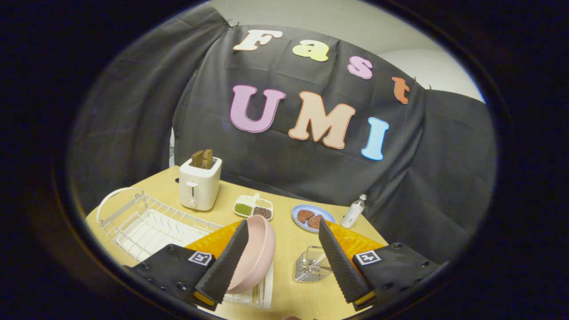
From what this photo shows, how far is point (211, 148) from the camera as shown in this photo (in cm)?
83.5

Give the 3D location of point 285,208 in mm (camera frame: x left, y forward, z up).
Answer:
(8, 660, -228)

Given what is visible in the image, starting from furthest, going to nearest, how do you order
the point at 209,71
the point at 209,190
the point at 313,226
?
the point at 209,71
the point at 313,226
the point at 209,190

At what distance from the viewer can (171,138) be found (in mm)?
785

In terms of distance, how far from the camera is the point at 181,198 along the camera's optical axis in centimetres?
43.5

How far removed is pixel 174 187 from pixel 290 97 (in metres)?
0.847

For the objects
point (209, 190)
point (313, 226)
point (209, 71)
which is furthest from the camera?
point (209, 71)

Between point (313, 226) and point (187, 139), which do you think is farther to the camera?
point (187, 139)

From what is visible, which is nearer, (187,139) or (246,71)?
(246,71)

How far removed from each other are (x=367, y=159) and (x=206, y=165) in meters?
0.931

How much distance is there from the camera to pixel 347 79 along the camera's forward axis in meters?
0.741

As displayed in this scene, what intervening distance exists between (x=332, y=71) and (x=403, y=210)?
1240 mm

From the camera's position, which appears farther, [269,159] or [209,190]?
[269,159]

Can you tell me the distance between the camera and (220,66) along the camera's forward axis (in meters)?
0.674

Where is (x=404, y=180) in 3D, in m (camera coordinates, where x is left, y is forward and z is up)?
(-0.920, 0.855, -0.131)

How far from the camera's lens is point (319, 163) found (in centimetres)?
87.8

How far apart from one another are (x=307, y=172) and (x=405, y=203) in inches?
32.09

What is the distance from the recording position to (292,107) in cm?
79.0

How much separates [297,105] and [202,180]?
681 millimetres

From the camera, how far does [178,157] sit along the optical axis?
844 millimetres

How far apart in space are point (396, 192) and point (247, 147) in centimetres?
116.6

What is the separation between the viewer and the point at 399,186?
34.95 inches

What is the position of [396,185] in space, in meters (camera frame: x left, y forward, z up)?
(-0.825, 0.862, -0.169)
